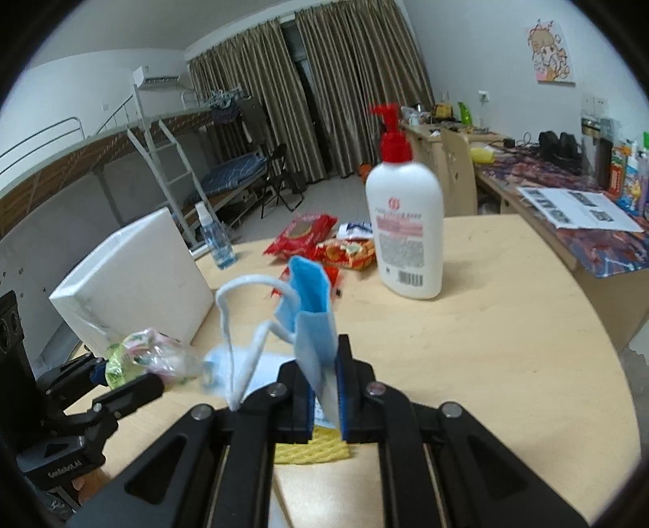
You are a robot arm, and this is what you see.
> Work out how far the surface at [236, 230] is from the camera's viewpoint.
The depth of the surface at [236, 230] is 106.1in.
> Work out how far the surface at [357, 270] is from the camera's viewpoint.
The depth of the surface at [357, 270] is 12.9in.
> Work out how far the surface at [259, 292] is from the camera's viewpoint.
The depth of the surface at [259, 292] is 13.4in.
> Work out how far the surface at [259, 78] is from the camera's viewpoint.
The depth of the surface at [259, 78] is 100.9in.
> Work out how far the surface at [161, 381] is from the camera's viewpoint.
The depth of the surface at [161, 381] is 4.6in.
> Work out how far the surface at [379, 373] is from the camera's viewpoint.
The depth of the surface at [379, 373] is 7.9in.
